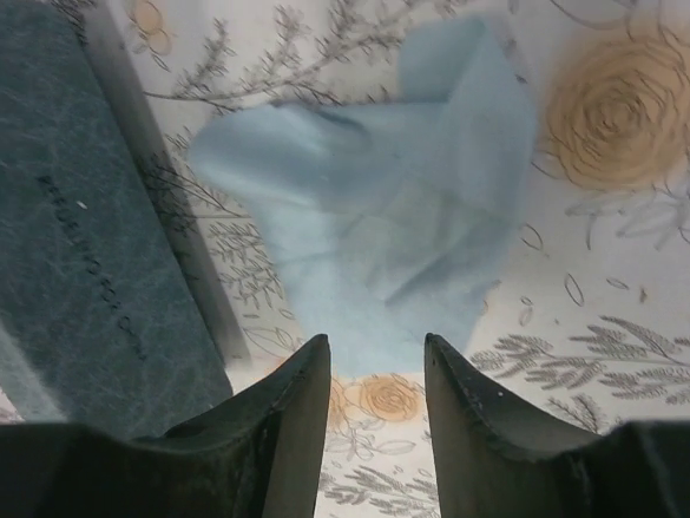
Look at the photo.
Question: Camera-to-light-blue cloth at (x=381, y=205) range? Report lengths in metres.
Answer: approximately 0.162 meters

